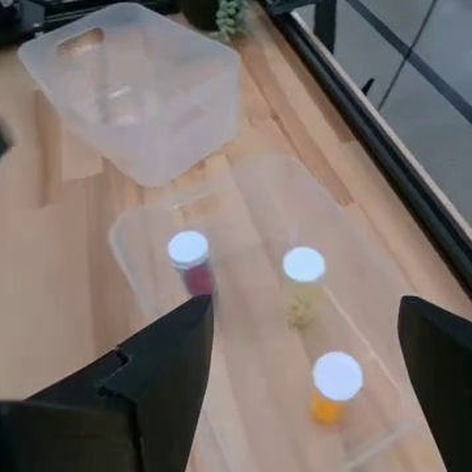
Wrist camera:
Edge to edge, the round white cap at 336,373 spans 2.6 centimeters.
